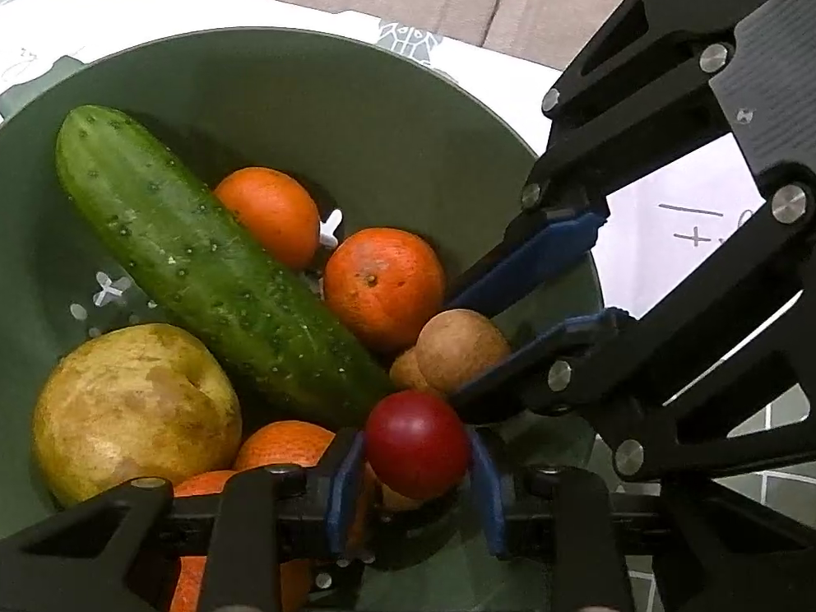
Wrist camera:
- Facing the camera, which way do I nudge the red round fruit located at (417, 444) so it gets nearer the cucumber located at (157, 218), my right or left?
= right
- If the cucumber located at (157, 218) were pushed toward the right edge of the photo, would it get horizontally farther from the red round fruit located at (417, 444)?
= no
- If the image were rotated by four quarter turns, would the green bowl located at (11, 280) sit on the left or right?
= left
